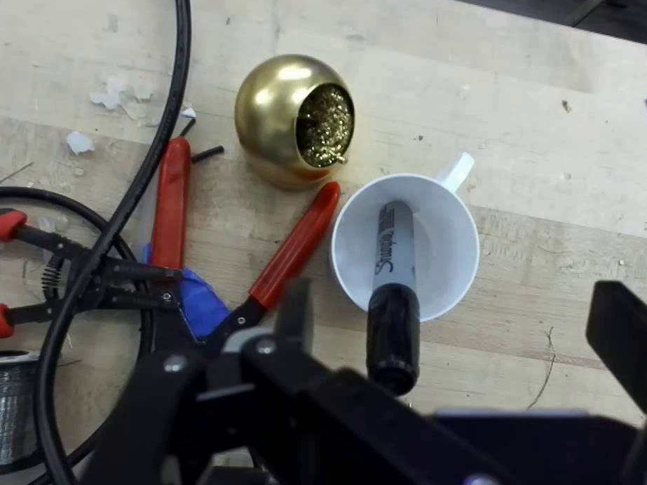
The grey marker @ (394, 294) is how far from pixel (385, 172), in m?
0.128 m.
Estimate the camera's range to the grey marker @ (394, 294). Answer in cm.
22.3 cm.
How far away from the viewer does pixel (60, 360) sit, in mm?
312 mm.
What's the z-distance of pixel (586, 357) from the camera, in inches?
13.0 in.
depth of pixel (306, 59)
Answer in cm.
27.2 cm.
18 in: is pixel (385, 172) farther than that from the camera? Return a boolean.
False
